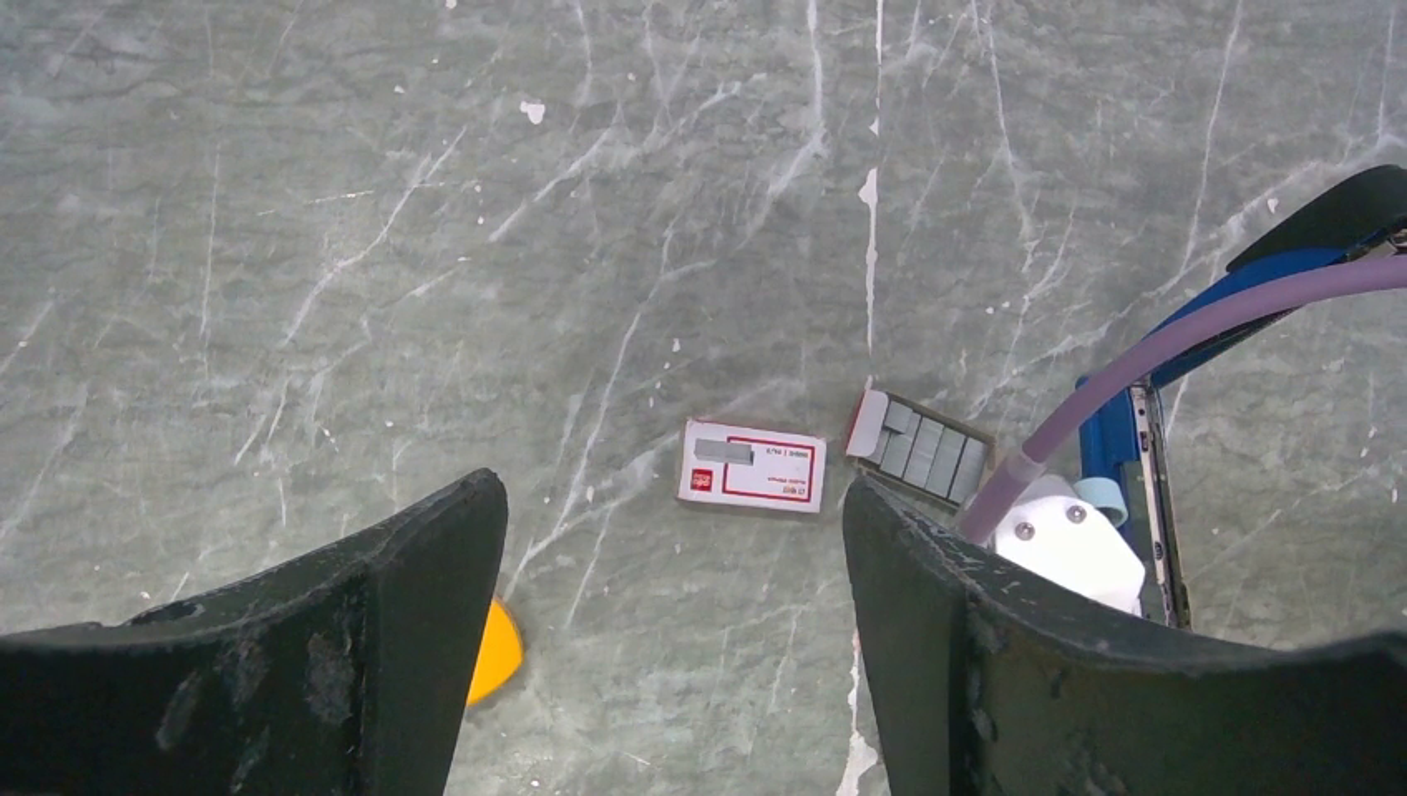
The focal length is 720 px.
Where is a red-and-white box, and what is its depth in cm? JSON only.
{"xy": [754, 468], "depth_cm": 33.8}
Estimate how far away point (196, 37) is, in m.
0.33
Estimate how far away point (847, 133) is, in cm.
38.5
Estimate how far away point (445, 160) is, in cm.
34.3
